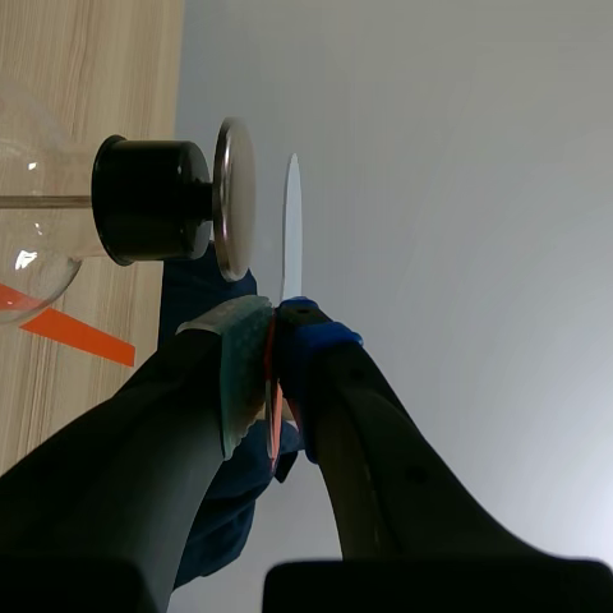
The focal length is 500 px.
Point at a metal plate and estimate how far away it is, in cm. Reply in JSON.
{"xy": [234, 171], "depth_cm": 13.5}
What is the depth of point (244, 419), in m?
0.111
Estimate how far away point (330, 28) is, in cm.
73.7
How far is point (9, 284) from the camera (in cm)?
14.5
